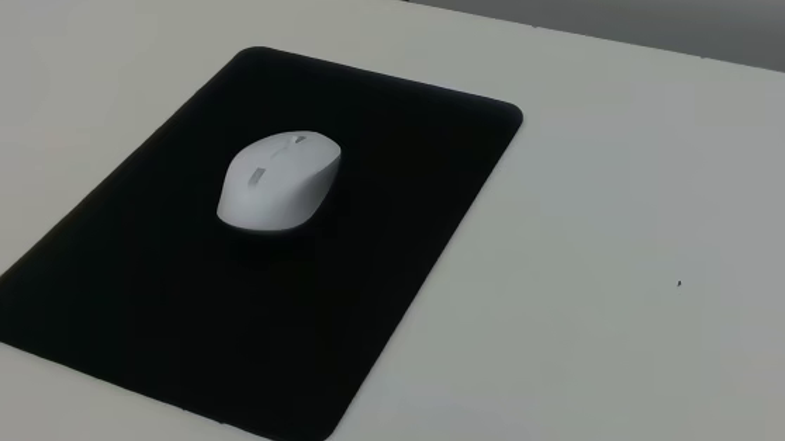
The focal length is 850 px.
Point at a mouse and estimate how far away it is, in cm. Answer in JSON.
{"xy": [279, 180], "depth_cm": 53.0}
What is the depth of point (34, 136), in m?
0.600
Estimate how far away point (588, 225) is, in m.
0.537
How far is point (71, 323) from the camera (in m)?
0.492
